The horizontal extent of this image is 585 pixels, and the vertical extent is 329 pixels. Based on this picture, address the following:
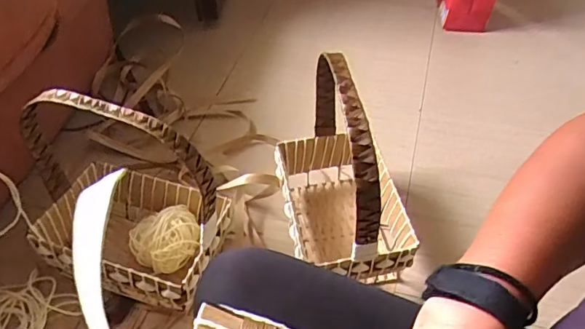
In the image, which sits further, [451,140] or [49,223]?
[451,140]

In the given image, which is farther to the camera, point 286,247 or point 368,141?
point 286,247

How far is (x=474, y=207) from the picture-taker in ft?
4.22

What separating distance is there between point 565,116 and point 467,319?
1.53 meters

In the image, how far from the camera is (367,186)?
0.78 metres

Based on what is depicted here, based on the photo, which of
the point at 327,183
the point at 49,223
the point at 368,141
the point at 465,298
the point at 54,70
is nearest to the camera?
the point at 465,298

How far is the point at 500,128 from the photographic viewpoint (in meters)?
1.51

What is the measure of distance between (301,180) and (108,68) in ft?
2.55

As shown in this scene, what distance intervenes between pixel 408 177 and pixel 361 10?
91.3 centimetres

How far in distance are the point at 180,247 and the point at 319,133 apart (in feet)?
1.40

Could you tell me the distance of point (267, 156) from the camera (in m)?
1.46

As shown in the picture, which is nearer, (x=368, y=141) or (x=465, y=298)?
(x=465, y=298)

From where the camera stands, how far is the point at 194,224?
3.435 ft

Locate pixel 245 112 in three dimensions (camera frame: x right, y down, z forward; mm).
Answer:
(-143, -159, 1502)

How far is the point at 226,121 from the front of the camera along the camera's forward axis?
4.932ft

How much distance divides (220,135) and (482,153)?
0.80 meters

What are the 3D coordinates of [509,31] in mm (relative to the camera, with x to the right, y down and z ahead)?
(861, -526, 1950)

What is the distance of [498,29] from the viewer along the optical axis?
1.97 metres

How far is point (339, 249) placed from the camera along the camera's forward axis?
3.792 feet

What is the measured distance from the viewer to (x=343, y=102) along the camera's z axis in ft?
2.73

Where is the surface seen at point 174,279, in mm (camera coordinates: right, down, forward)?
(-254, 247, 1062)

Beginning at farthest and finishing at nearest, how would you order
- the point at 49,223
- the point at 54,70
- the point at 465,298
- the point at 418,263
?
the point at 54,70
the point at 418,263
the point at 49,223
the point at 465,298

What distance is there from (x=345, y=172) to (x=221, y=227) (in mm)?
412
